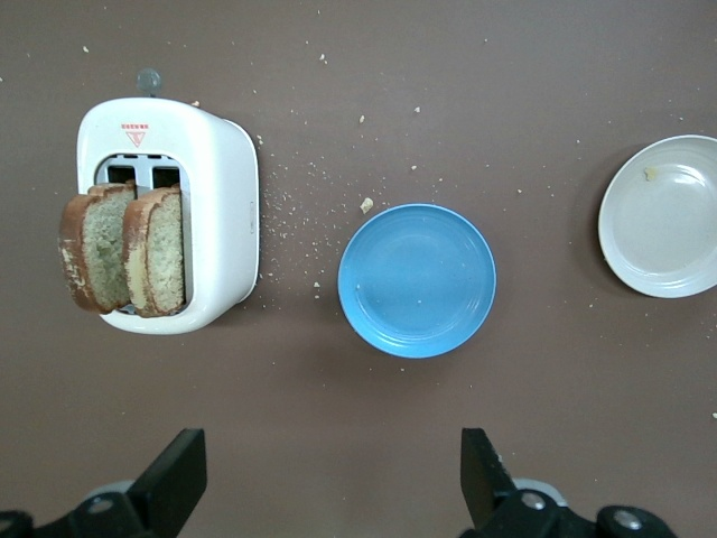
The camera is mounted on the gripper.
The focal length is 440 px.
please estimate depth for the surface at (273, 325)
In inches, please.
~22.9 inches.
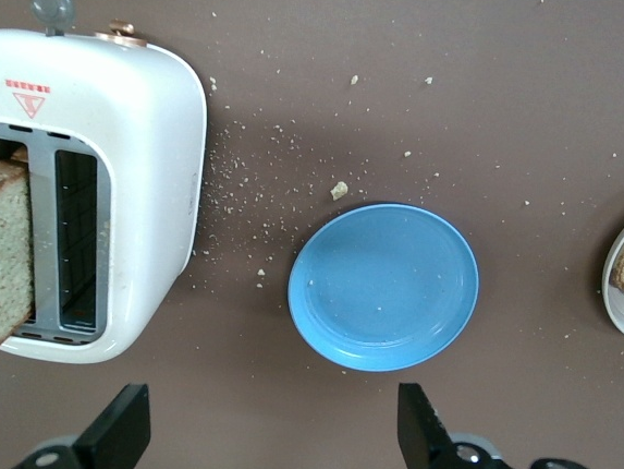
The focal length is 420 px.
please estimate depth for the surface at (138, 453)
In inches, please.
~5.5 inches.
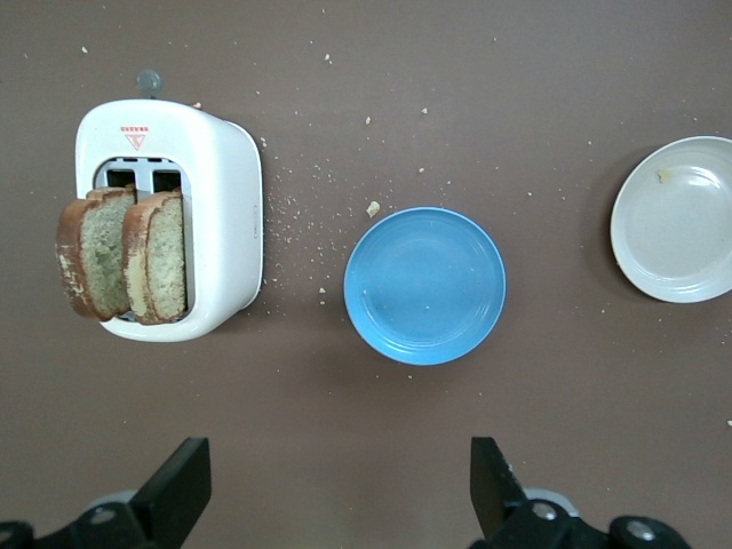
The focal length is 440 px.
please estimate depth for the surface at (327, 289)
In inches, please.
~22.4 inches.
